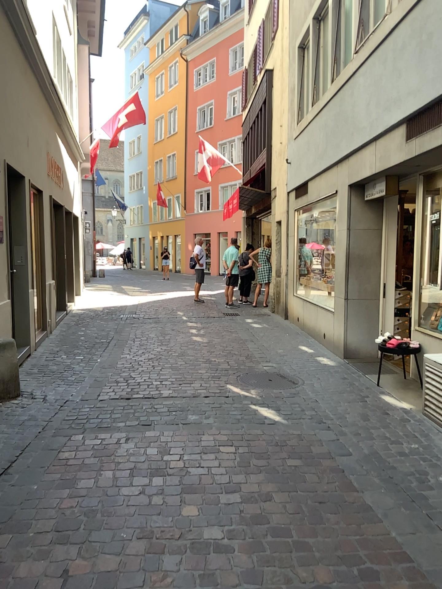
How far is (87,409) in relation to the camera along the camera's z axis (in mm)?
4246

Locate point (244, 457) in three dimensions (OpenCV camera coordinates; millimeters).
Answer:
(148, 1107, 3291)

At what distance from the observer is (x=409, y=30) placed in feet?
13.5

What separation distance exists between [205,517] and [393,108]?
375 cm

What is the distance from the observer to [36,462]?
10.5 ft

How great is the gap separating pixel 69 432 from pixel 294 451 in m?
1.69

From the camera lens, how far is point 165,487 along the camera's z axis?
2.85 meters

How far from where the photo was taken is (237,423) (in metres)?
3.97

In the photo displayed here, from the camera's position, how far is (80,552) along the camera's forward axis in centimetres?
224

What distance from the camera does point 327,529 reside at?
245 cm

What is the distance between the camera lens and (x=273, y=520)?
253 cm

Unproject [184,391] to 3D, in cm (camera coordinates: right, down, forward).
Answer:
(-37, 97, 482)

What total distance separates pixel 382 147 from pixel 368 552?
380cm

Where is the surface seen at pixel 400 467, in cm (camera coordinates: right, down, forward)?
(116, 113, 319)

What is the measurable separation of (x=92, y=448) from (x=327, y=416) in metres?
1.97

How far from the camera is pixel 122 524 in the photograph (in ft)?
8.09
